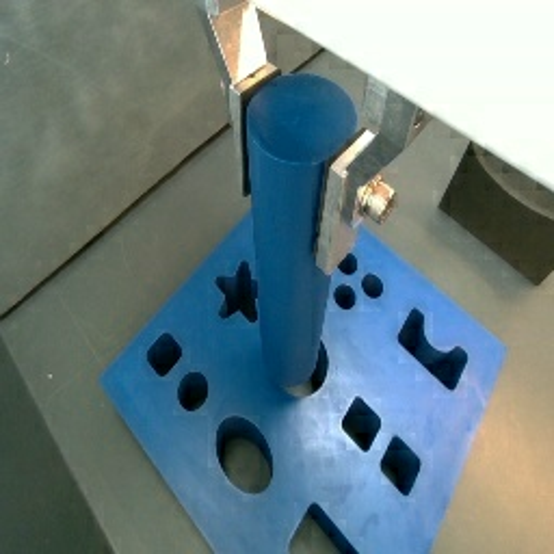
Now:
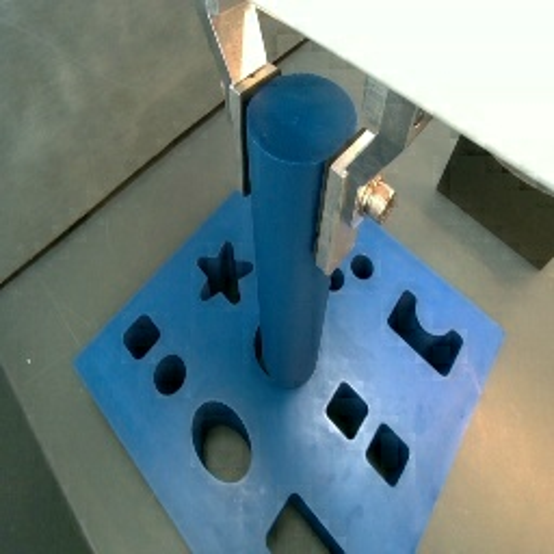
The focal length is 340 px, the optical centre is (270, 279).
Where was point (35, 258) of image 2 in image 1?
[53, 274]
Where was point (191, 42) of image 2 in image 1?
[202, 62]
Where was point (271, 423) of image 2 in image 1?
[290, 436]
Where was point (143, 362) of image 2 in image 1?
[167, 379]
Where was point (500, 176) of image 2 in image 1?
[500, 197]
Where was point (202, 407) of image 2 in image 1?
[224, 422]
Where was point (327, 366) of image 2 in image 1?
[342, 382]
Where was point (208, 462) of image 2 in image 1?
[230, 474]
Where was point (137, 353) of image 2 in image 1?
[160, 370]
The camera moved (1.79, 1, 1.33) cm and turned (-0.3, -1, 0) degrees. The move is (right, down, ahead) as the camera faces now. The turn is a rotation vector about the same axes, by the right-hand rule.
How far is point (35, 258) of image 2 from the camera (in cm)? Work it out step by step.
In image 1: (53, 274)
Lens distortion: small
Without the rotation = (53, 274) rotated by (0.3, 1, 0) degrees = (61, 272)
Parallax in x = 61 - 35 = 26 px
Pixels from centre = 61 - 270 = -209 px
Depth = (focal length * move right - pixels from centre * move ahead) / parallax = (340 * 1.79 - (-209) * 1.33) / 26 = (608.6 - (-277.97)) / 26 = 886.57 / 26 = 34.1 cm
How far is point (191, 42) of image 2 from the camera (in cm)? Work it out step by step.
In image 1: (202, 62)
Lens distortion: small, but non-square pixels can throw off triangulation
Depth: about 39.8 cm
